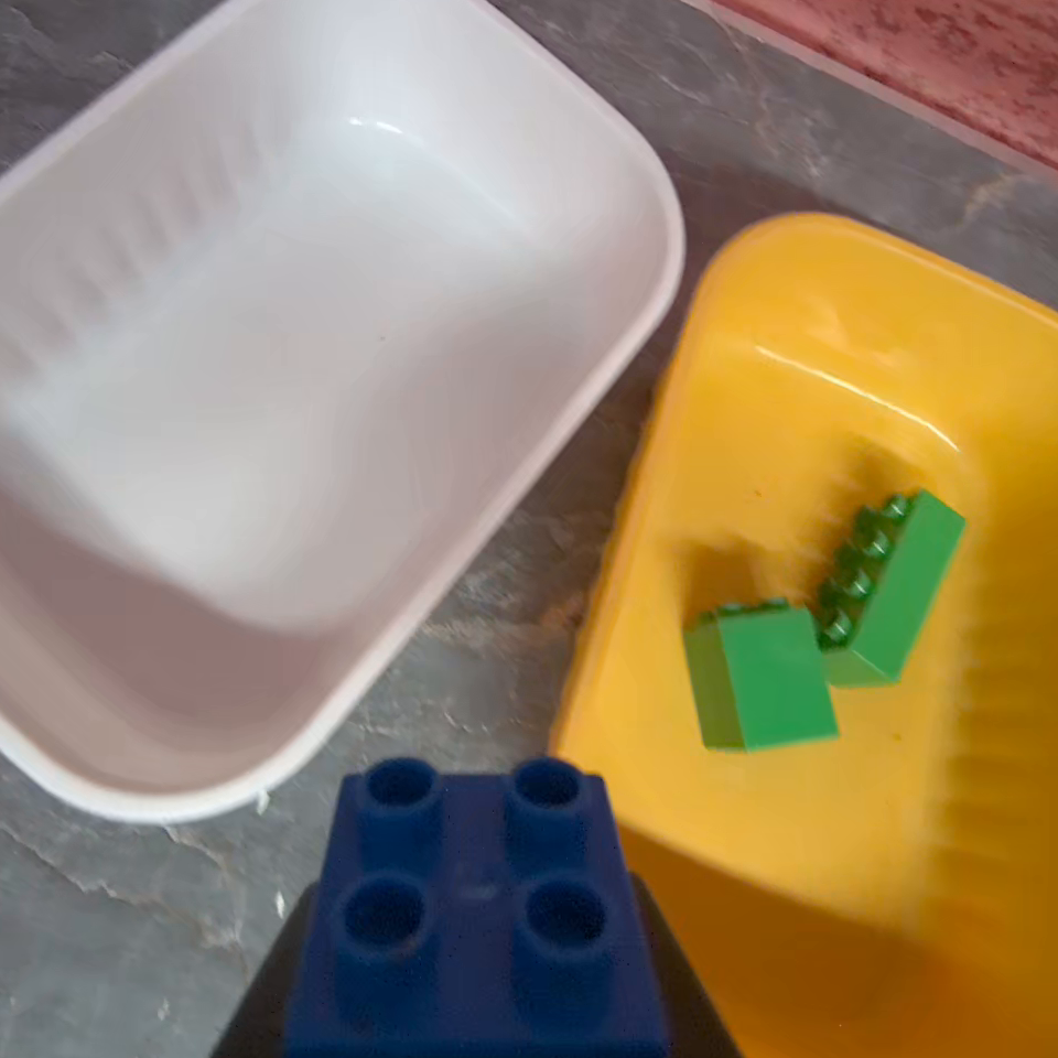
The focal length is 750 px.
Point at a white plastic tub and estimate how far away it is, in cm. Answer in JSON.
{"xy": [165, 433], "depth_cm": 26.0}
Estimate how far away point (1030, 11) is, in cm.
32.4
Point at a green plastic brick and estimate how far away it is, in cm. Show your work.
Location: (754, 654)
Opposite edges: (692, 689), (823, 663)
Span in the image = sqrt((823 - 692)^2 + (689 - 663)^2) = 134 px
Real span: about 4.1 cm
Depth = focal length * real span / span in the image = 750 * 4.1 / 134 = 22.9 cm
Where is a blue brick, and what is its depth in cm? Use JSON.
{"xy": [474, 1003], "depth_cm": 6.2}
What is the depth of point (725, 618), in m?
0.238
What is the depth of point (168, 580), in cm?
24.9
